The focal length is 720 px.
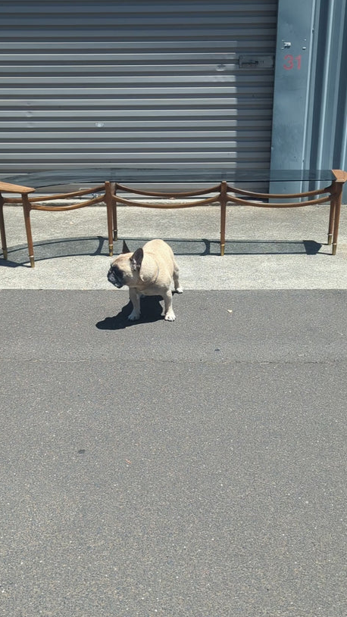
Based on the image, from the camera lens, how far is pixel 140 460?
433 centimetres

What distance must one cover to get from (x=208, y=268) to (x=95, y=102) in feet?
11.5

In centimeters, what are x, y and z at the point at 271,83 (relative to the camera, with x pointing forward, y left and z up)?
(961, -129, 296)

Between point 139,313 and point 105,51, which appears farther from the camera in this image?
point 105,51

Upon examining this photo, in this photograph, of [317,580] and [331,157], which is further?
[331,157]

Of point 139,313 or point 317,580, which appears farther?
point 139,313

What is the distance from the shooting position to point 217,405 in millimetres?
4947

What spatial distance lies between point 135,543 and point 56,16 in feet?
25.6

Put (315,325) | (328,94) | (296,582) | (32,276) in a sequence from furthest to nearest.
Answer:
(328,94) → (32,276) → (315,325) → (296,582)

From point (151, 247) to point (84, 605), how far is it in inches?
141

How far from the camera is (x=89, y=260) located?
797cm

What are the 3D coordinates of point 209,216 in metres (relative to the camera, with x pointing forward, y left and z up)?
(9.74, -0.48, 1.23)

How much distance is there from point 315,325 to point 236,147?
14.6 feet

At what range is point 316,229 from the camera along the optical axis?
910cm

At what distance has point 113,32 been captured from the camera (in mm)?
9522

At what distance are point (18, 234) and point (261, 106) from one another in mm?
3636

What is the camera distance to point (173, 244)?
8.50 m

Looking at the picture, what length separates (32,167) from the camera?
401 inches

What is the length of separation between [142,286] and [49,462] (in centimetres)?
202

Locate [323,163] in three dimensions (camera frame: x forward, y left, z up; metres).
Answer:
(9.76, -2.01, 1.94)

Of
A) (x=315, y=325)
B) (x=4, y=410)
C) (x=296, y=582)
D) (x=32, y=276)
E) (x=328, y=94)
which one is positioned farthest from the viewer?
(x=328, y=94)

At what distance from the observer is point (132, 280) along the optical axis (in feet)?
18.8

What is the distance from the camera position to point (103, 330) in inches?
241
